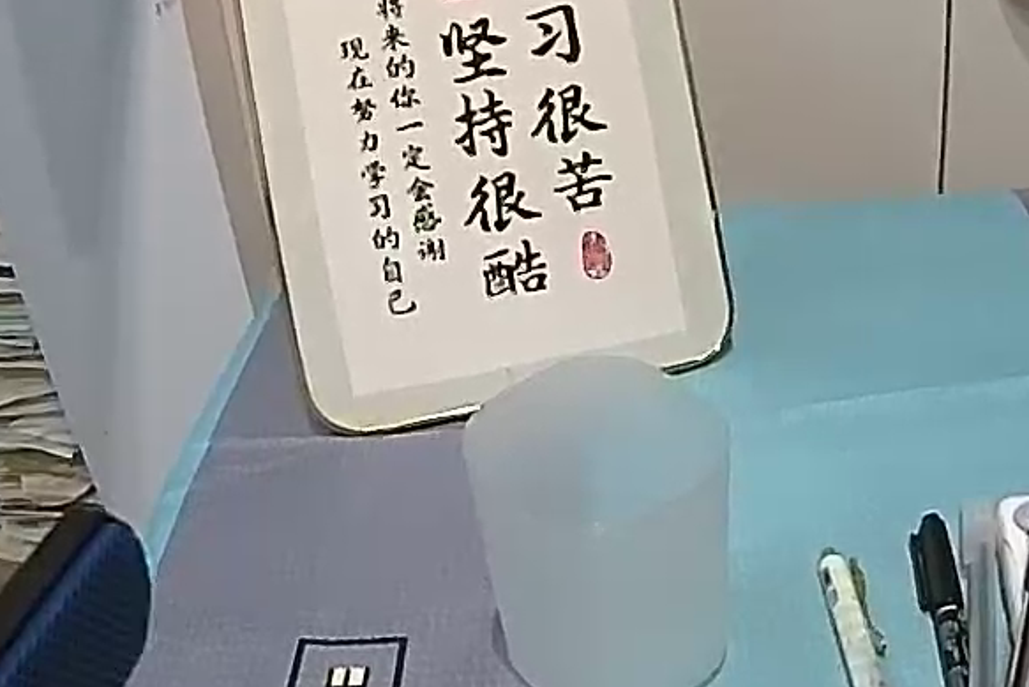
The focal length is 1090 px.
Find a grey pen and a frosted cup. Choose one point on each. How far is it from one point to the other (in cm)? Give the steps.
Grey pen: at (976, 520), depth ~ 36.8 cm
Frosted cup: at (593, 463), depth ~ 31.4 cm
Offset across the image ~ 14.3 cm
Depth offset = 36.8 - 31.4 = 5.4 cm
Distance = sqrt(offset across the image**2 + depth offset**2) = sqrt(14.3**2 + 5.4**2) = 15.3 cm
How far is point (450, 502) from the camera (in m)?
0.409
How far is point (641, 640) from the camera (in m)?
0.295
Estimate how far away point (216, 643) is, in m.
0.341
